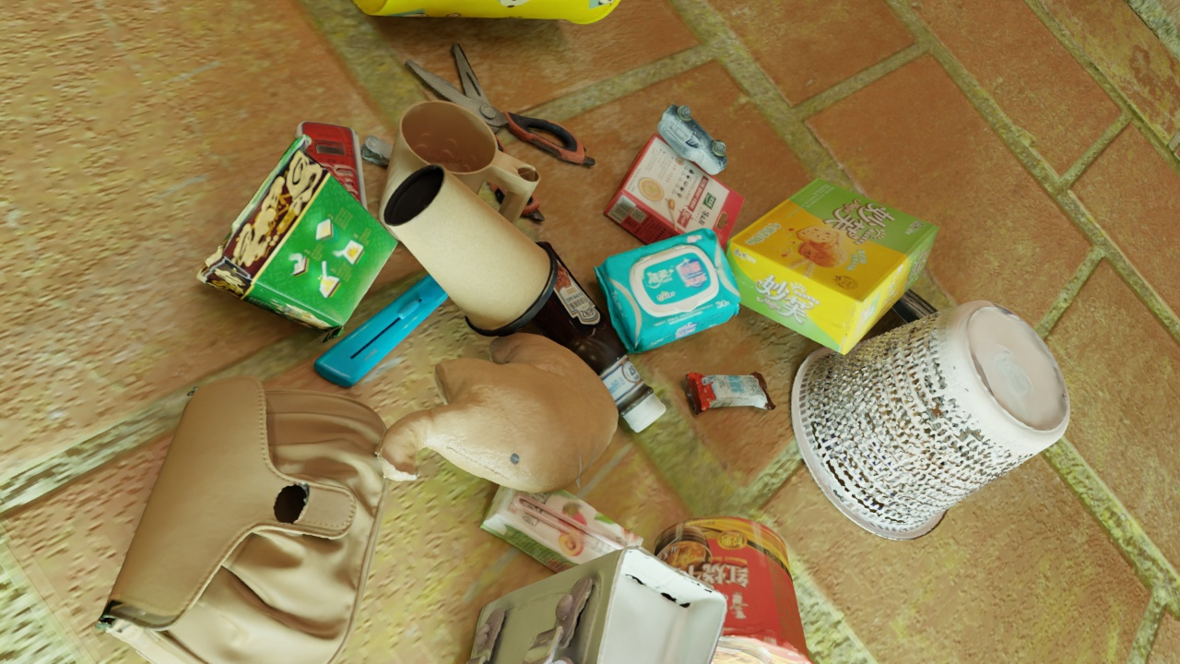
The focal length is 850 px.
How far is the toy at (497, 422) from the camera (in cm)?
64.7
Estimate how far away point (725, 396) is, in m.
0.833
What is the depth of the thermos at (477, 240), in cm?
67.1
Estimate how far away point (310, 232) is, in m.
0.594
